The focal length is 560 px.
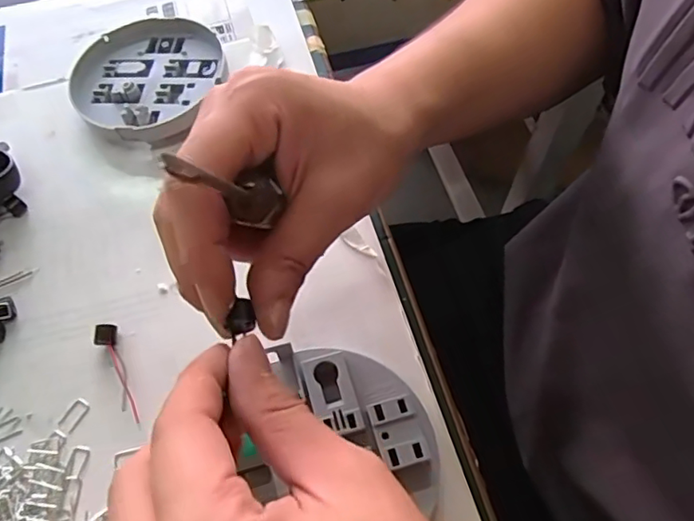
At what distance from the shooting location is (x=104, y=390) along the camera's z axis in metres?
0.28

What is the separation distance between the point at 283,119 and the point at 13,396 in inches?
8.31

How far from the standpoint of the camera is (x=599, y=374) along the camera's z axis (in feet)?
1.06

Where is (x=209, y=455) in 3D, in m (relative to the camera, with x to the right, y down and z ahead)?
(-0.036, 0.051, 0.144)

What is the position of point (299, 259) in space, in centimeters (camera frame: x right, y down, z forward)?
(-1.8, 0.0, 20.9)

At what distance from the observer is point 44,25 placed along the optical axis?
0.42 m

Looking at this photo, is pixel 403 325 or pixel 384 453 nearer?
pixel 384 453

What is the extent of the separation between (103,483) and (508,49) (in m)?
0.29

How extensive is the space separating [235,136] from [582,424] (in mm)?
266

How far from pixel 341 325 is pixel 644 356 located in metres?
0.15

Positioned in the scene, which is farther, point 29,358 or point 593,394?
point 593,394

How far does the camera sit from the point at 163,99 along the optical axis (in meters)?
0.36

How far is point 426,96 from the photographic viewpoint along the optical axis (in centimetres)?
25.3

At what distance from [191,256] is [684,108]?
8.50 inches

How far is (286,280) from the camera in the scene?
0.673 feet

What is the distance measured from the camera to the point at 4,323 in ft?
0.97

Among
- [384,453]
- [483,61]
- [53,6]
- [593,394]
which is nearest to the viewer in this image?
[384,453]

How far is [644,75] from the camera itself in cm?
27.2

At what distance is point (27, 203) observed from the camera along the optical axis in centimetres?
33.2

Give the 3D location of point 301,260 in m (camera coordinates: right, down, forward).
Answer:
(-0.018, 0.000, 0.210)

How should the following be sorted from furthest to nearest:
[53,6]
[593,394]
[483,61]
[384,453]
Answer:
1. [53,6]
2. [593,394]
3. [483,61]
4. [384,453]

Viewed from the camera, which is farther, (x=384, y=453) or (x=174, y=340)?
(x=174, y=340)

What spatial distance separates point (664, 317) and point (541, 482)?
6.44 inches
